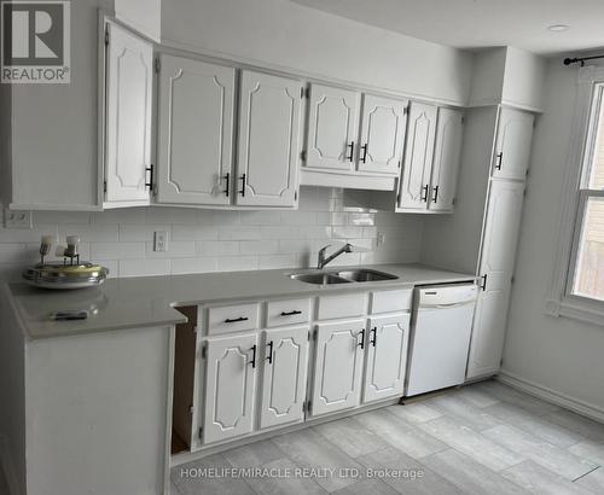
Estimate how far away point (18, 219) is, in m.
2.553
